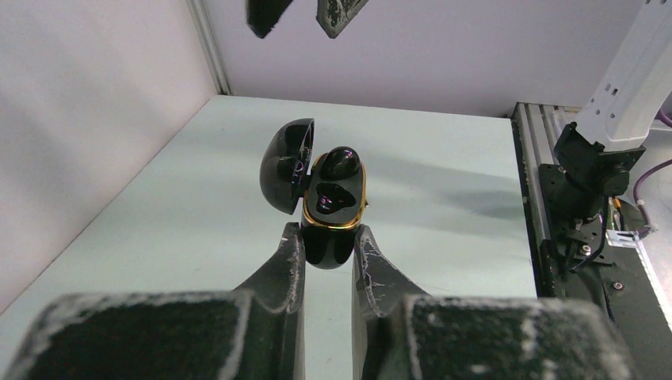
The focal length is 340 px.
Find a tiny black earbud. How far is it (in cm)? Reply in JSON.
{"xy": [341, 164], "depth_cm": 12.6}
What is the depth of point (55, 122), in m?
0.515
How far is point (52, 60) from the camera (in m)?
0.502
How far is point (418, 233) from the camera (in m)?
0.521
